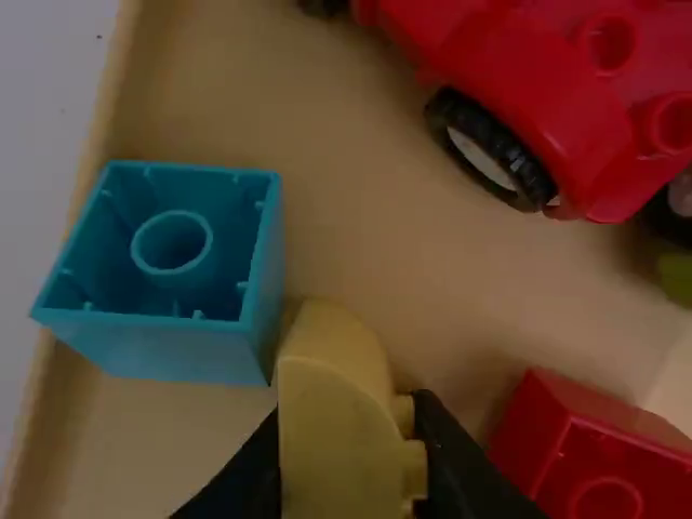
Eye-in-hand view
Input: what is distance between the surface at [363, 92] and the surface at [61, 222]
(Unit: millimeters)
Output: 73 mm
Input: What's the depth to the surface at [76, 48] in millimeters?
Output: 87 mm
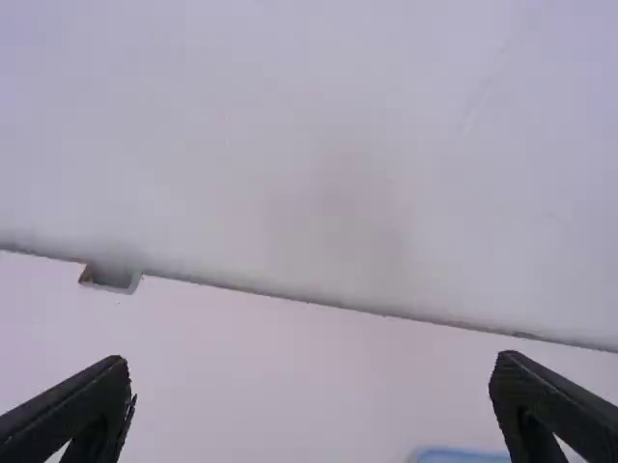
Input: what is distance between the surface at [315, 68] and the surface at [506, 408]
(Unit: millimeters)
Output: 284 mm
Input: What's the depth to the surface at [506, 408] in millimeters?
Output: 88 mm
